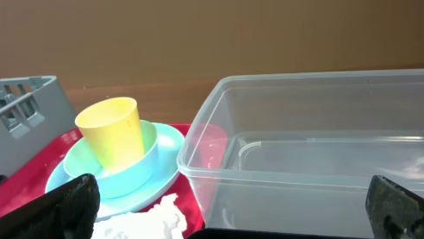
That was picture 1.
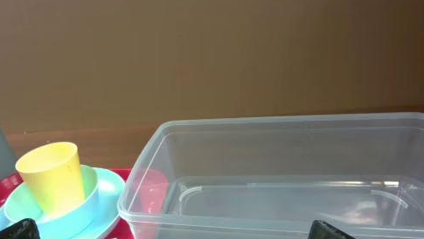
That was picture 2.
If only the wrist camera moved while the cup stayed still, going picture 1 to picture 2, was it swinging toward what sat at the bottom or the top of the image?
the top
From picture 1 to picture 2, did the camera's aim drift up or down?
up
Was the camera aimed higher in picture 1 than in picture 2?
no
